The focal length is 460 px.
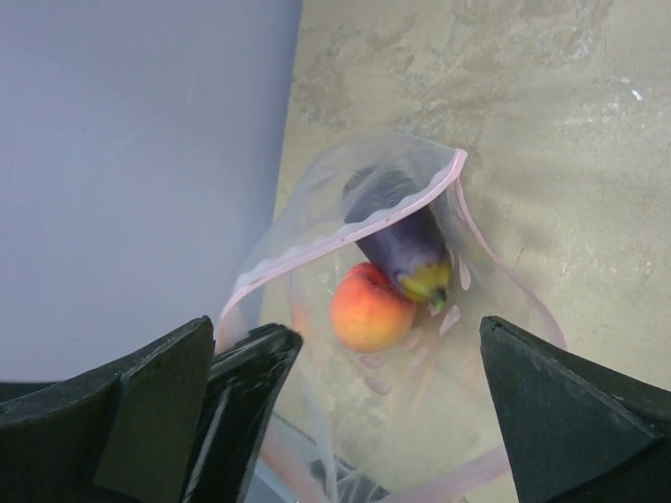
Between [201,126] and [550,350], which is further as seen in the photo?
[201,126]

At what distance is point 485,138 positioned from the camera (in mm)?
390

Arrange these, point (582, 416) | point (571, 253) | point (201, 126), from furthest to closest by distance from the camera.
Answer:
point (201, 126) > point (571, 253) > point (582, 416)

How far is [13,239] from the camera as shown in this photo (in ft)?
1.541

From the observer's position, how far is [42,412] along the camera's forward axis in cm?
7.4

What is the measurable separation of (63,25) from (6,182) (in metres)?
0.170

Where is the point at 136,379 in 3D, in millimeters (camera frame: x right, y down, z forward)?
(-41, 27, 96)

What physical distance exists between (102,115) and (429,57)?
0.355 meters

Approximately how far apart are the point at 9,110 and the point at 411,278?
1.380 ft

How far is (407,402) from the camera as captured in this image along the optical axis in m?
0.438

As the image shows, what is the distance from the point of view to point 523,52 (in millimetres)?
369

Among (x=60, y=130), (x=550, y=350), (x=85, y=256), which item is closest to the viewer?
(x=550, y=350)

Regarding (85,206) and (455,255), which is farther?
(85,206)

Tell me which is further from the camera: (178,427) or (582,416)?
(178,427)

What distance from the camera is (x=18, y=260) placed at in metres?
0.475

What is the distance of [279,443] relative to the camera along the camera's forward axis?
584 millimetres

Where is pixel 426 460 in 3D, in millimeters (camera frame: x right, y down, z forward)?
(85, 195, 417)

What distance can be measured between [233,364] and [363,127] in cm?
38.4

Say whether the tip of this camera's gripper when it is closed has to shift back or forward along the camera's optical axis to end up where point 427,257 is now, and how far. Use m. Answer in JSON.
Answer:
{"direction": "forward", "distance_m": 0.210}

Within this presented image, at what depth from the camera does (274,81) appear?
630 millimetres

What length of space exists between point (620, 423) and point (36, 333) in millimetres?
562

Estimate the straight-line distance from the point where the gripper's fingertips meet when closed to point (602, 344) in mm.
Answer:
249

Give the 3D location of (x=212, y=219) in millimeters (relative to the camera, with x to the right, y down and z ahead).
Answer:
(-160, -42, 603)

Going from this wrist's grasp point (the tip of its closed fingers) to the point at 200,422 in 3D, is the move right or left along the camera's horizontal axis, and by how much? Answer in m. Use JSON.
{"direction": "left", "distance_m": 0.053}

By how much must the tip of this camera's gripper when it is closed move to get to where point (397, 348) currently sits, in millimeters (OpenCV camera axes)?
(59, 69, 303)

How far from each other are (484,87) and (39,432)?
16.04 inches

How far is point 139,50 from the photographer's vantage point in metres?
0.520
